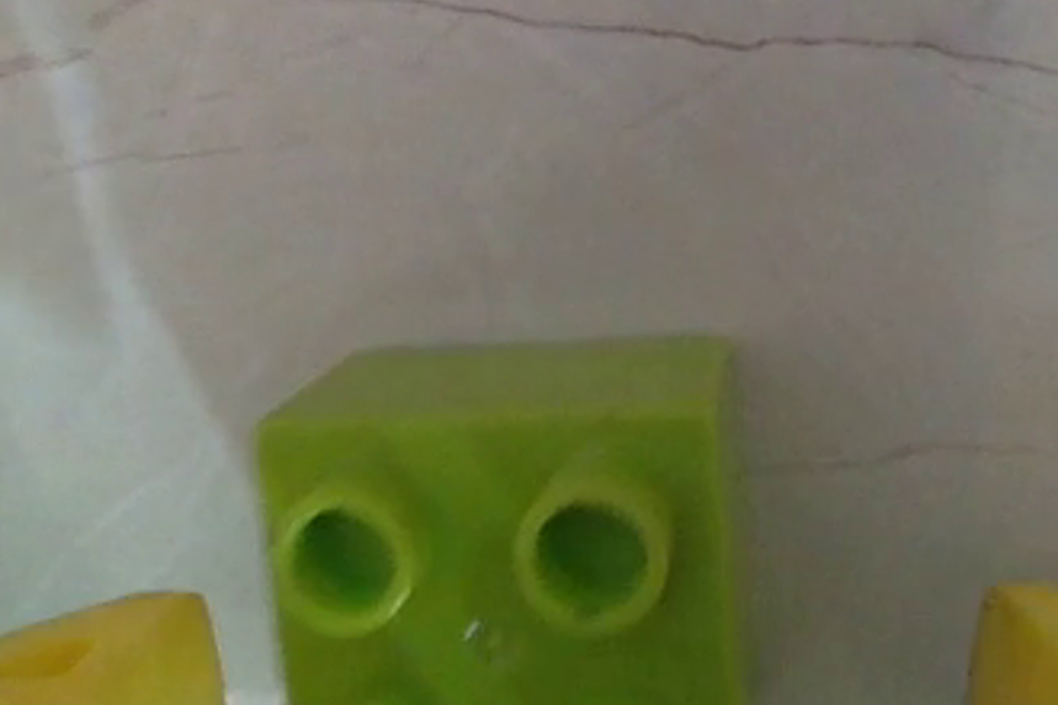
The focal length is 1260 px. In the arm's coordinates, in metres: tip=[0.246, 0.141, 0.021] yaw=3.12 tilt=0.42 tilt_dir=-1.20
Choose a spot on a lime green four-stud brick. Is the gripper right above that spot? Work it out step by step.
Lime green four-stud brick: pixel (508, 642)
Going straight down, the gripper lands at: (592, 655)
Error right in the picture: about -0.004 m
Error up in the picture: about 0.006 m
Picture right, in the arm's axes = (cos(yaw), sin(yaw)) = (cos(3.12), sin(3.12)) = (-1.000, 0.022)
Picture up, in the arm's axes = (-sin(yaw), cos(yaw)) = (-0.022, -1.000)
Move = error right * picture right + error up * picture up = -0.004 * (-1.000, 0.022) + 0.006 * (-0.022, -1.000) = (0.004, -0.006) m
Target = tip + move = (0.246, 0.141) + (0.004, -0.006) = (0.250, 0.135) m
Distance to move = sqrt(0.004^2 + (-0.006)^2) = 0.007 m
Lined up (within 0.02 m)? 0.007 < 0.02, so yes
